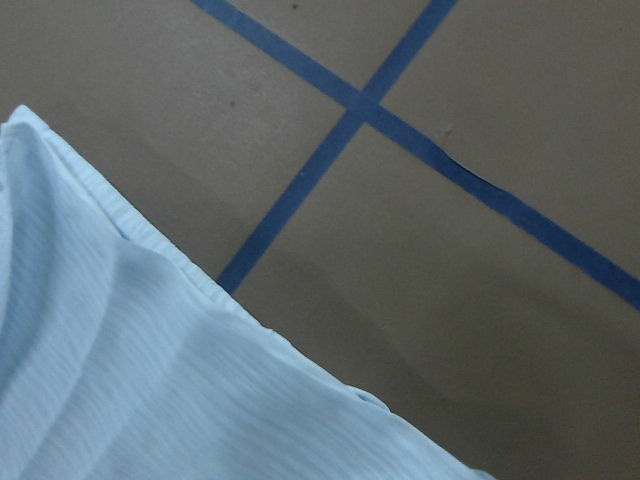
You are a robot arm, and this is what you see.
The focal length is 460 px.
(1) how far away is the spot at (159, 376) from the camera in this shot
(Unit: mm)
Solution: Maybe 200 millimetres.
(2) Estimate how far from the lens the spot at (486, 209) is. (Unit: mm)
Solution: It's 195 millimetres away.
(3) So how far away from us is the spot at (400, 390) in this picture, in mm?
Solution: About 191 millimetres.
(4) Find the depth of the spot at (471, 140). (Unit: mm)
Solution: About 200 millimetres from the camera.
